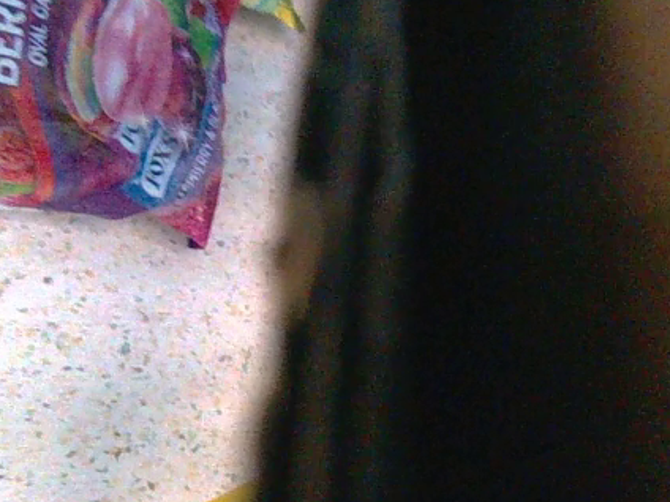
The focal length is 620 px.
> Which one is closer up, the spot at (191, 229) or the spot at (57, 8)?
the spot at (57, 8)
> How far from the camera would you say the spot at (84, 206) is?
~233mm
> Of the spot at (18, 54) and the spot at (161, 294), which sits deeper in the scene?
the spot at (161, 294)
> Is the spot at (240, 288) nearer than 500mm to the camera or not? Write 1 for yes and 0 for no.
1
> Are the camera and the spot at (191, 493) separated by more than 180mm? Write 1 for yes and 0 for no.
1
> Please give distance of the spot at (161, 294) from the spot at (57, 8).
~114mm
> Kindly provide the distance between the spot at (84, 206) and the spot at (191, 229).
~45mm
